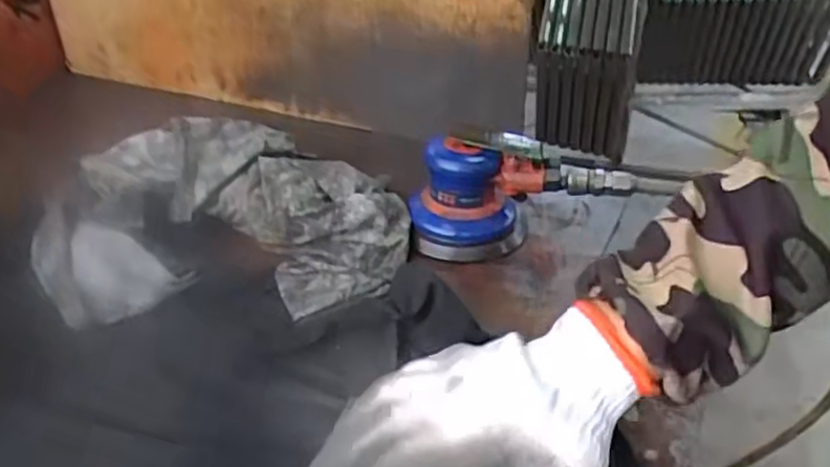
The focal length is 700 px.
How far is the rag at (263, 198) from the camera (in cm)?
60.4
